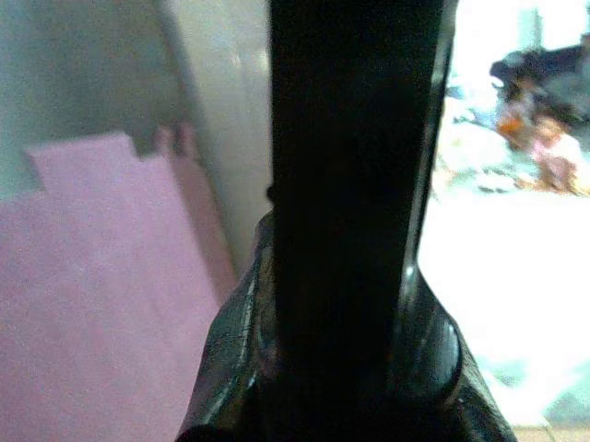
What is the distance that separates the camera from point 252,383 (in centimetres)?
5.6

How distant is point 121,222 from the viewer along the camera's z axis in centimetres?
46.2

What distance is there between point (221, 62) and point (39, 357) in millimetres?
623

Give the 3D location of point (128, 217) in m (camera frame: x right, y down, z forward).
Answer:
(-0.217, 0.001, 0.478)

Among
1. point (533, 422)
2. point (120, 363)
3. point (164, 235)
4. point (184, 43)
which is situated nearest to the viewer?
point (120, 363)

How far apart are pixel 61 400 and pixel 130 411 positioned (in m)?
0.097

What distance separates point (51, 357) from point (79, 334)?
37 millimetres

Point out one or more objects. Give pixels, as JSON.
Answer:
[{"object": "black handle", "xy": [355, 184]}]

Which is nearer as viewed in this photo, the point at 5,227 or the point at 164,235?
the point at 5,227

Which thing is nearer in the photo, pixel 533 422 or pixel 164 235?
pixel 164 235

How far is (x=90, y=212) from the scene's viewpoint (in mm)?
415

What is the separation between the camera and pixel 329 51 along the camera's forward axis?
0.173ft

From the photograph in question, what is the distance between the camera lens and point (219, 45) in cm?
75.1

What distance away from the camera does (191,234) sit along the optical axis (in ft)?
2.082

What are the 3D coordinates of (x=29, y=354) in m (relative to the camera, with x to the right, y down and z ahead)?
(-0.227, 0.117, 0.314)

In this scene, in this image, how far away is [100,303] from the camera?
0.405 metres

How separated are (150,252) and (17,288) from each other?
0.198 metres

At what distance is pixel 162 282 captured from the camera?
0.521m
